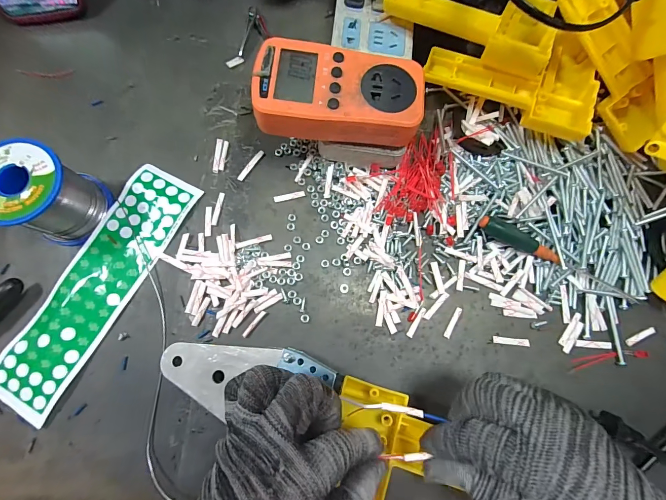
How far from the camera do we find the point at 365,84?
0.250 m

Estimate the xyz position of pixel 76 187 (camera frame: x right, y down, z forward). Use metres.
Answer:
(-0.204, -0.049, 0.263)

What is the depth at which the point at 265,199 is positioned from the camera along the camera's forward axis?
0.304 meters

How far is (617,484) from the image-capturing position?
0.152 meters

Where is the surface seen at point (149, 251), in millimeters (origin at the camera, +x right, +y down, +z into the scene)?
(-160, 1, 289)

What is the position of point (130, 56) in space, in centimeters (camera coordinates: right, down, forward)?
(-20.9, -20.0, 34.1)

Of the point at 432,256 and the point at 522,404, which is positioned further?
the point at 432,256

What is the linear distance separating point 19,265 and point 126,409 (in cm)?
15.8

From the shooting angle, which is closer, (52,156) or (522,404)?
(522,404)

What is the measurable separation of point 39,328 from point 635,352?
49.8 cm

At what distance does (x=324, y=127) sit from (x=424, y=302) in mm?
166

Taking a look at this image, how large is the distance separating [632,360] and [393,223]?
0.233 m

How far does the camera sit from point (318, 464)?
0.564 feet

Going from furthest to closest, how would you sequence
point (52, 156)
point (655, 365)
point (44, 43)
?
point (44, 43) → point (655, 365) → point (52, 156)

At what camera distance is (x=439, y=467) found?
7.63 inches

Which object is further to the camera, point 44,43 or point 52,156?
point 44,43

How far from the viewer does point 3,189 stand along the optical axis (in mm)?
236

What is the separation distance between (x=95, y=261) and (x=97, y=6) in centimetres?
28.6

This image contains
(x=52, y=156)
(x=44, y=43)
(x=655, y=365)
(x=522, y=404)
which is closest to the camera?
(x=522, y=404)

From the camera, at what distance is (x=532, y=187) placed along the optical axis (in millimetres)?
300

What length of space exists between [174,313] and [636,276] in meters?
0.403

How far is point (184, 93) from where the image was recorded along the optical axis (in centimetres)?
32.9

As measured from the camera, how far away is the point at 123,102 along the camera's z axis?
1.075ft
